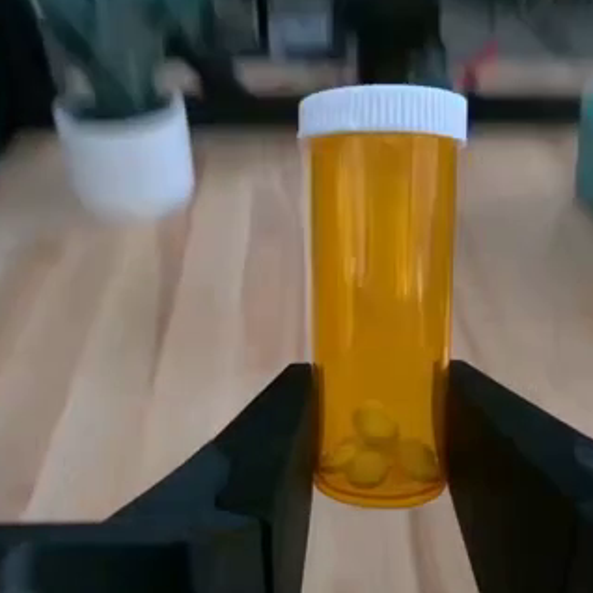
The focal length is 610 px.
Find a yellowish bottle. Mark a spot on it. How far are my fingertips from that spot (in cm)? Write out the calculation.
Where the fingertips would meet: at (389, 392), depth ≈ 10.9 cm
Yellowish bottle: at (381, 129), depth ≈ 8.9 cm
Forward = object depth - fingertip depth = 8.9 - 10.9 = -2.0 cm
Right of the fingertips ≈ -0.3 cm
Down from the fingertips ≈ -4.2 cm
Total distance = √(forward² + right² + down²) = √((-2.0)² + (-0.3)² + (-4.2)²) = 4.7 cm
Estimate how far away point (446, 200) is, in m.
0.093
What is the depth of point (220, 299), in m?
0.399
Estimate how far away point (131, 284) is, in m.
0.409
